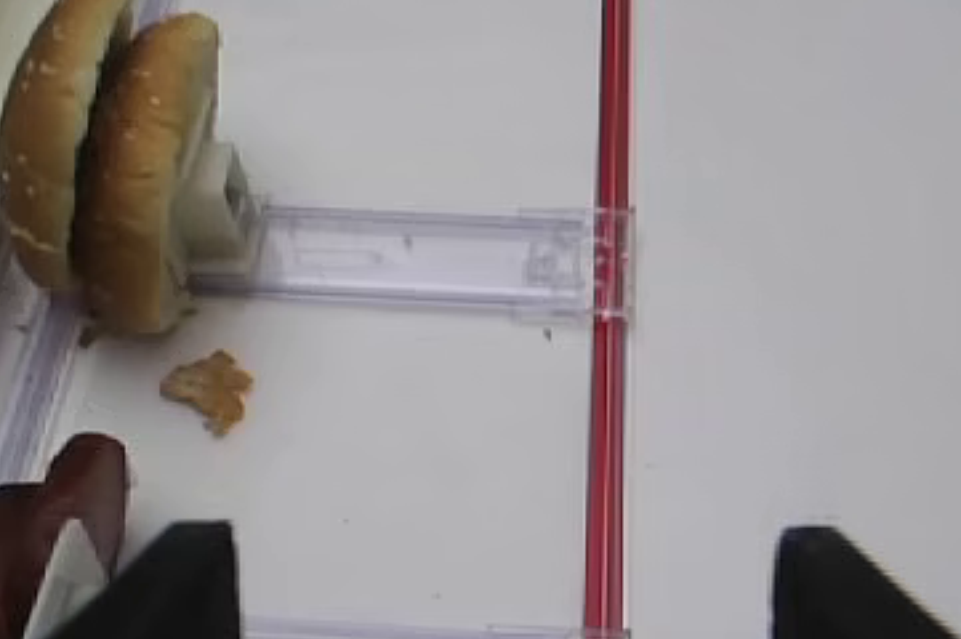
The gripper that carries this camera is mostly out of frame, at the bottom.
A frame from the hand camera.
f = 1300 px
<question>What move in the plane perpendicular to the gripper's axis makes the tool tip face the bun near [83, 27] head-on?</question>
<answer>Left: 104 millimeters; up: 10 millimeters.</answer>
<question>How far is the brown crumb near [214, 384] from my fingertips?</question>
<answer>Approx. 268 millimeters.</answer>
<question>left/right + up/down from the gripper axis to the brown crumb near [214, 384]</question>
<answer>Left: 83 millimeters; down: 95 millimeters.</answer>
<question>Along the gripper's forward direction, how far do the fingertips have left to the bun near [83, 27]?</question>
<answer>Approx. 224 millimeters.</answer>
